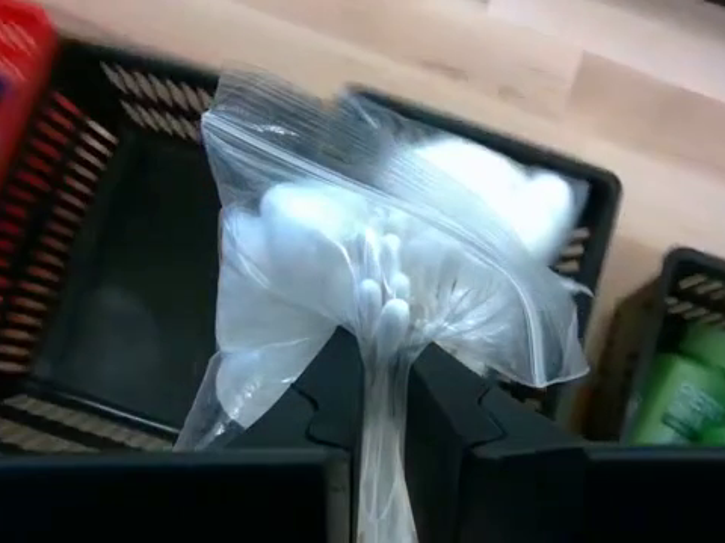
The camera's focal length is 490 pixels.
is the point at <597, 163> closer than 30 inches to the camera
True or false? true
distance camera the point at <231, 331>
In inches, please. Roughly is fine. The depth is 5 inches.
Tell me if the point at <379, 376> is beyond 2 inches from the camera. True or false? true
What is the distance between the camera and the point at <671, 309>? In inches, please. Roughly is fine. 9 inches or so.
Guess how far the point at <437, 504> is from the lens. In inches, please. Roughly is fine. It's roughly 3 inches from the lens.
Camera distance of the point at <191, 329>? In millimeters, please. Depth: 224 millimeters.
